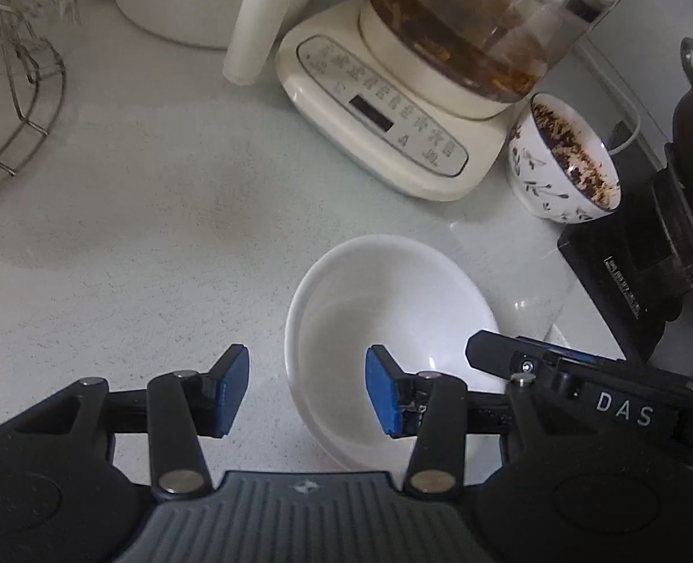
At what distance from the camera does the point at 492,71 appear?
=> Around 261 millimeters.
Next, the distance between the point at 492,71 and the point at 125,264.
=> Around 264 millimeters.
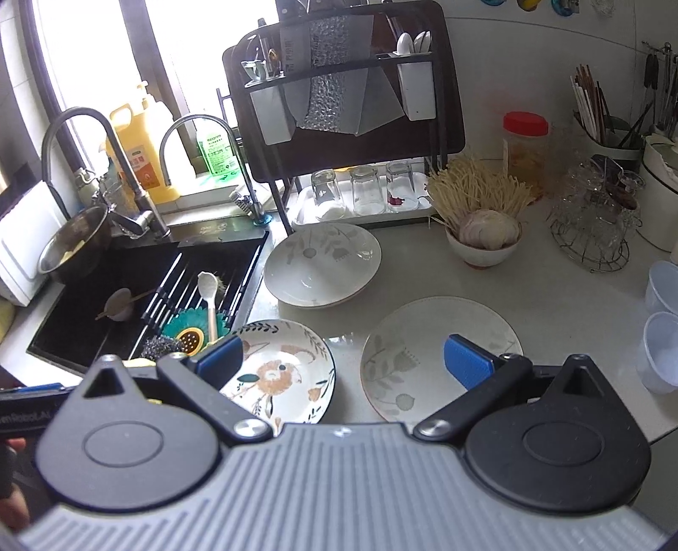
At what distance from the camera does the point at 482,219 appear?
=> Around 382 millimeters.
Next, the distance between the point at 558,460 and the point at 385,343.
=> Around 334 millimeters.
